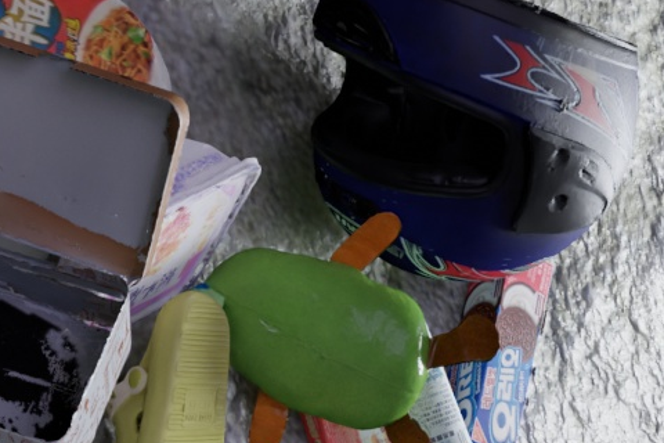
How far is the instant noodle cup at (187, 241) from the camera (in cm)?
94.3
